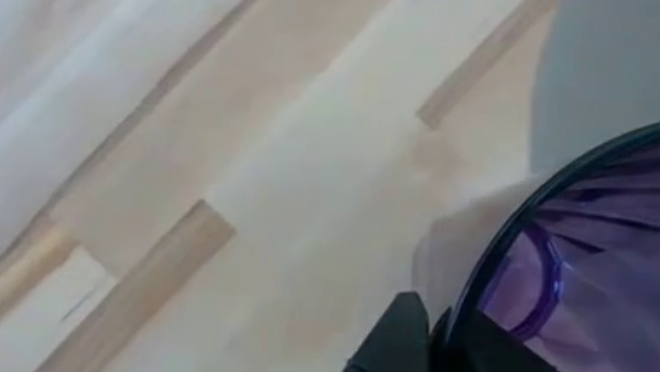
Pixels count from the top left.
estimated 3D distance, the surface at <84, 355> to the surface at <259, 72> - 15.1 cm
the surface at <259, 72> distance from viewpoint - 26.9 cm
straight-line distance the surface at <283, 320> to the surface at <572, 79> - 17.6 cm
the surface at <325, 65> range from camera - 26.8 cm
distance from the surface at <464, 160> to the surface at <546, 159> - 3.9 cm
